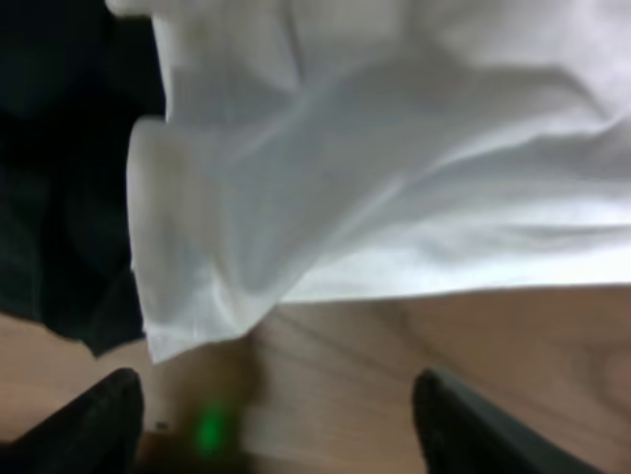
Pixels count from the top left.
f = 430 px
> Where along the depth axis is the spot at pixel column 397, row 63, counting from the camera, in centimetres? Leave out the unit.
13.2
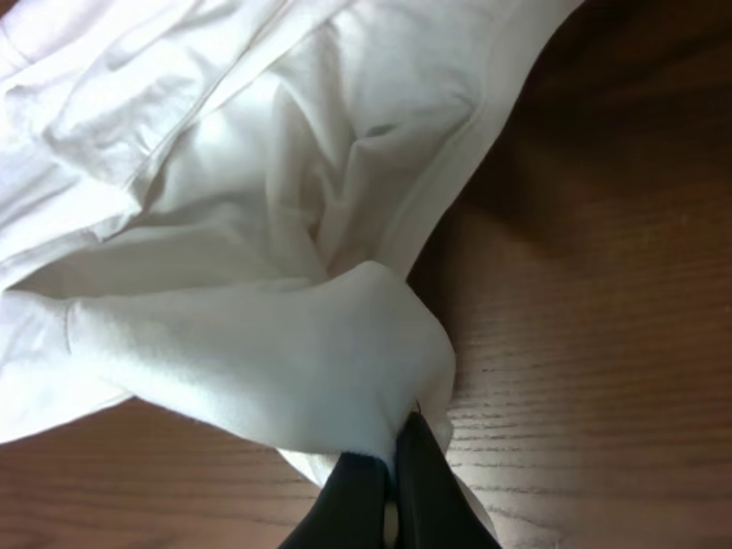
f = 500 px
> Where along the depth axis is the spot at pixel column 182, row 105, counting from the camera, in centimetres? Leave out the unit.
23.1
